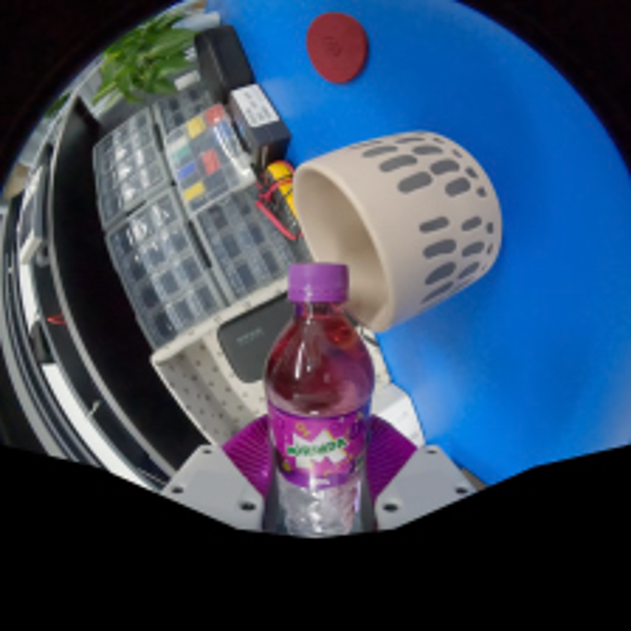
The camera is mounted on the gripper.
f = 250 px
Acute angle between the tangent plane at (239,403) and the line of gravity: 0 deg
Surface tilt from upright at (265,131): 3 deg
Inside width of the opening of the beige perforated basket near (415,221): 3.6 in
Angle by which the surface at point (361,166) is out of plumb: 3 deg
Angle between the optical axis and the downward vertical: 82 deg
